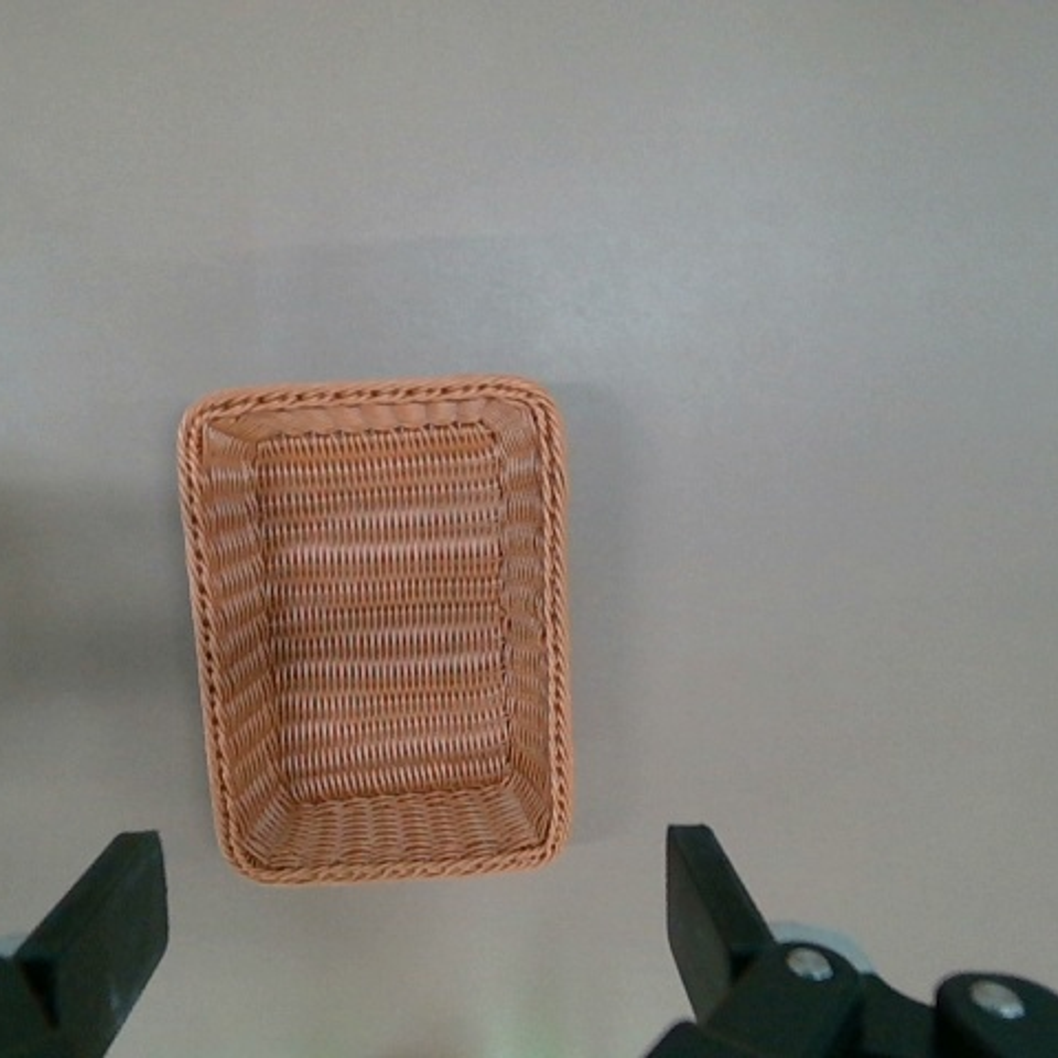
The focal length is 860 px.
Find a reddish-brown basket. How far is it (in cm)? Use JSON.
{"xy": [375, 523], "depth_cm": 60.4}
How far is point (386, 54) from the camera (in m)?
0.553
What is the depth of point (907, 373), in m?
0.593
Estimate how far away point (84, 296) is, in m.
0.577
